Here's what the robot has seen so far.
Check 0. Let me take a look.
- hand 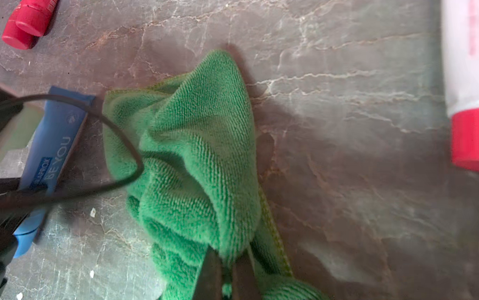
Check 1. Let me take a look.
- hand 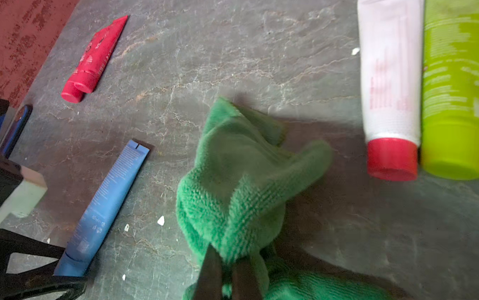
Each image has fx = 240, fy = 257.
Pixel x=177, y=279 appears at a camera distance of 226 mm.
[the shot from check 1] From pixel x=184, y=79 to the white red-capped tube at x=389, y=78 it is 221 mm.
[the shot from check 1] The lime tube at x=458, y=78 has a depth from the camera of 153 mm.
